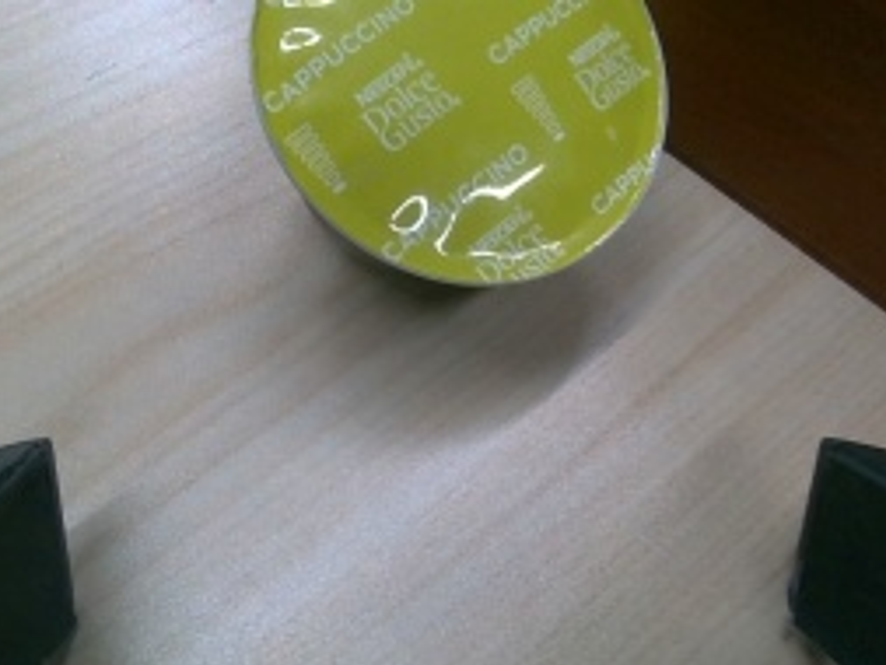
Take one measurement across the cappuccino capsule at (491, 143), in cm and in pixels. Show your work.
Physical span ≈ 5.2 cm
Edge pixels: (271, 143), (663, 143)
Span in pixels = 663 − 271 = 392 px
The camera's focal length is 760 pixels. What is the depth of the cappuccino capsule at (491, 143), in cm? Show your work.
Depth = focal length × physical span ÷ span in pixels = 760 × 5.2 ÷ 392 = 10.1 cm
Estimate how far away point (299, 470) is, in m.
0.111
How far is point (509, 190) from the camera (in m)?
0.098
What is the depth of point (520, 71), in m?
0.098
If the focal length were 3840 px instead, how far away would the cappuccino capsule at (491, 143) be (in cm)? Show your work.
Depth = focal length × physical span ÷ span in pixels = 3840 × 5.2 ÷ 392 = 50.9 cm
